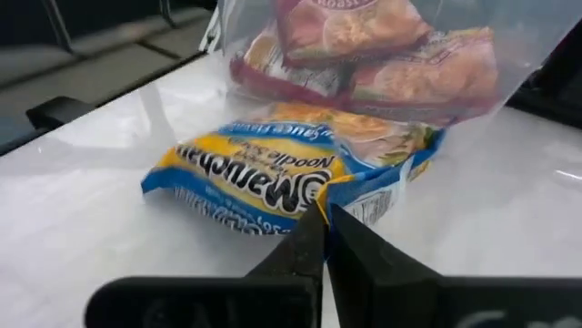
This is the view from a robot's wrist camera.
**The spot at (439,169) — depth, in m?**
Approximately 0.226 m.

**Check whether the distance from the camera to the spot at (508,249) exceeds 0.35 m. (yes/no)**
No.

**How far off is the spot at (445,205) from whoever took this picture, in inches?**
Approximately 7.8 in.

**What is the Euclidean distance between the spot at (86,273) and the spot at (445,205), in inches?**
Approximately 8.3 in.

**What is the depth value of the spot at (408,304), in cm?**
Approximately 4.3 cm.

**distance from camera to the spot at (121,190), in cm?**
Approximately 17.4 cm.

